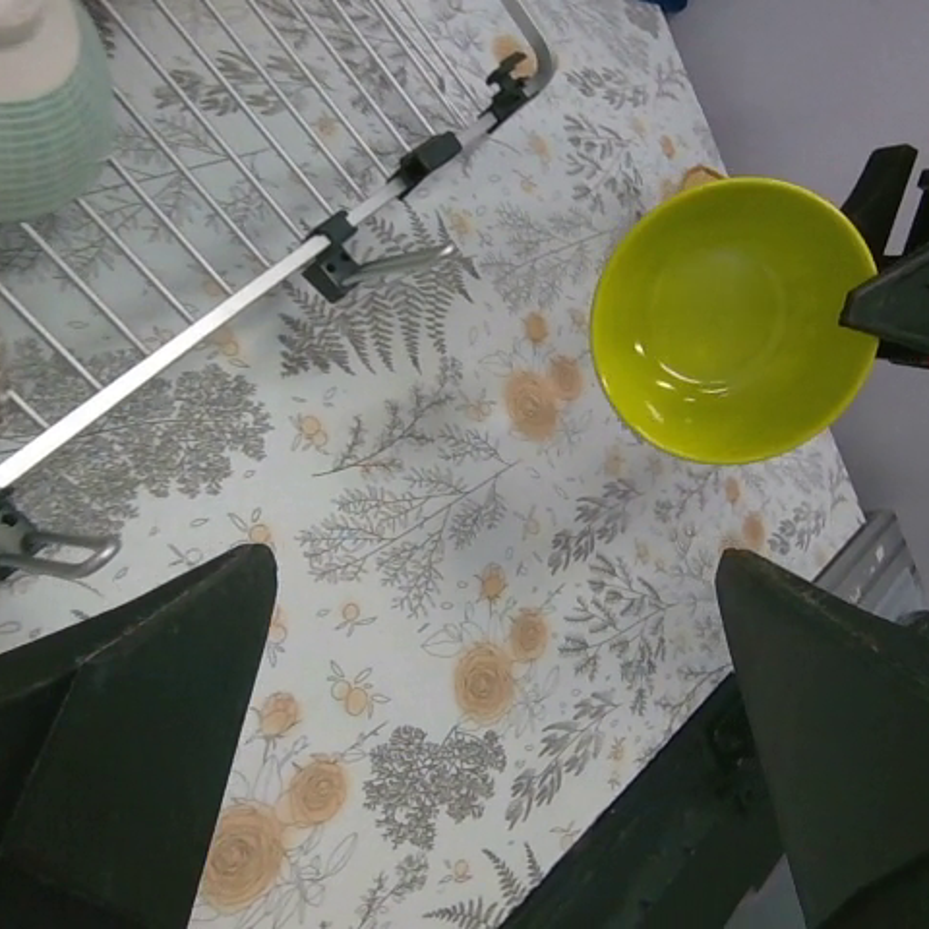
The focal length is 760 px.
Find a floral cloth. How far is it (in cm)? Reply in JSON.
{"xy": [498, 633], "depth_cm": 42.2}
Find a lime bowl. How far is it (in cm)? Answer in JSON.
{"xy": [730, 362], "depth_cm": 32.9}
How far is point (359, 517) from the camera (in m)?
0.38
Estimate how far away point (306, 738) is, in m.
0.34
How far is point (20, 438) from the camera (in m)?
0.29
